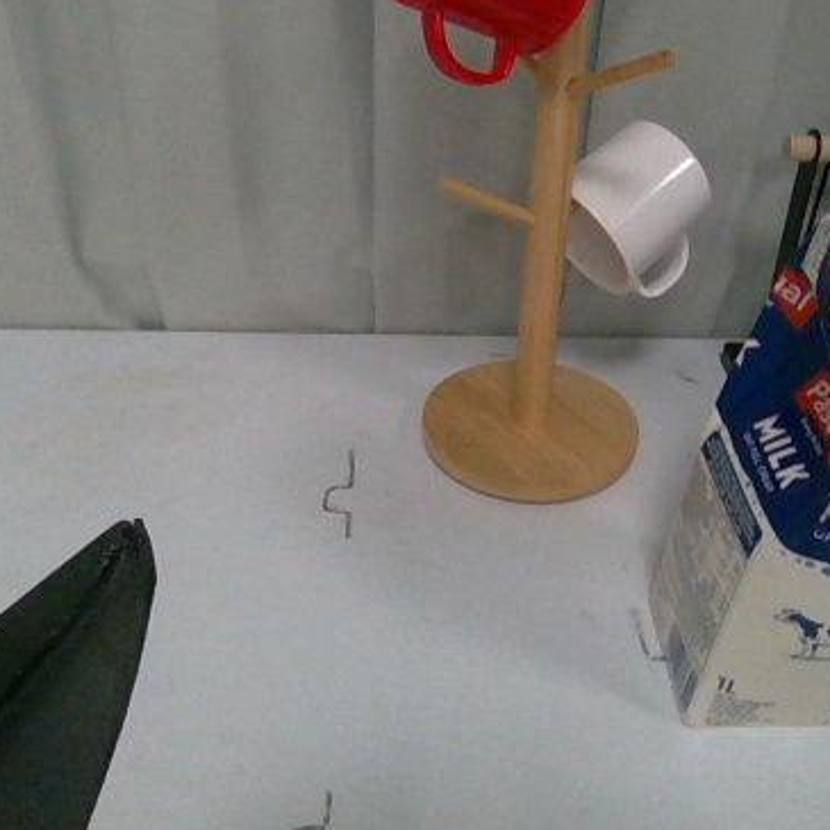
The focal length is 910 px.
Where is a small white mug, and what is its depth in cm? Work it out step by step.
Pixel: (640, 189)
Edge pixels: (606, 290), (663, 127)
Span in pixels = √((663 - 606)² + (290 - 127)²) = 173 px
Actual span ≈ 9.2 cm
Distance from the camera = focal length · actual span / span in pixels = 910 · 9.2 / 173 = 48.4 cm
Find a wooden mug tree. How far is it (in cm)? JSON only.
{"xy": [528, 428], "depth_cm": 51.6}
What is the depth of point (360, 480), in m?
0.500
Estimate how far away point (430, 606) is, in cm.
42.3
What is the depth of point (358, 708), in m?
0.374
